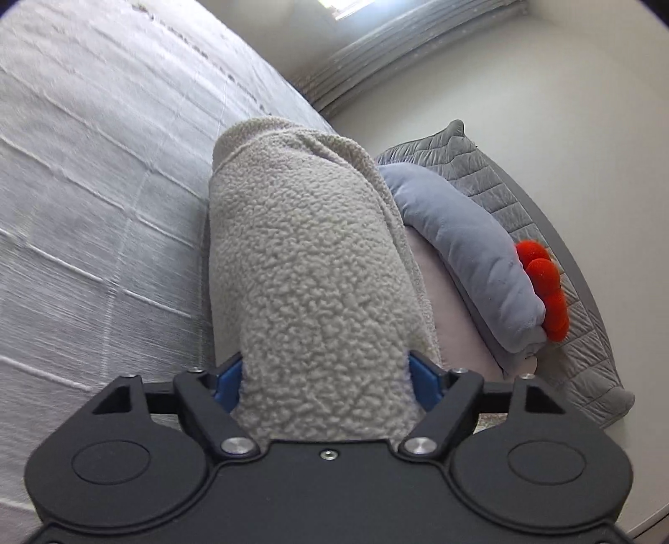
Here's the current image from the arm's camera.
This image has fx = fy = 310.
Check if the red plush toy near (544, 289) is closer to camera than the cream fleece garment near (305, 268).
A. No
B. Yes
A. No

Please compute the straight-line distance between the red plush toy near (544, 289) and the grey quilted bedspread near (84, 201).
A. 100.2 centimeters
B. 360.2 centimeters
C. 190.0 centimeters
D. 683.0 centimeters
A. 100.2 centimeters

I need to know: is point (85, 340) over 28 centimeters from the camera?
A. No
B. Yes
A. No

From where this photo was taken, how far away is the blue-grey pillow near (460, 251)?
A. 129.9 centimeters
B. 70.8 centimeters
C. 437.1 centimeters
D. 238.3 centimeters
B. 70.8 centimeters

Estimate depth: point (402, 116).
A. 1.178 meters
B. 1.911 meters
B. 1.911 meters

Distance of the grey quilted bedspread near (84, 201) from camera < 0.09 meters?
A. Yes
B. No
B. No

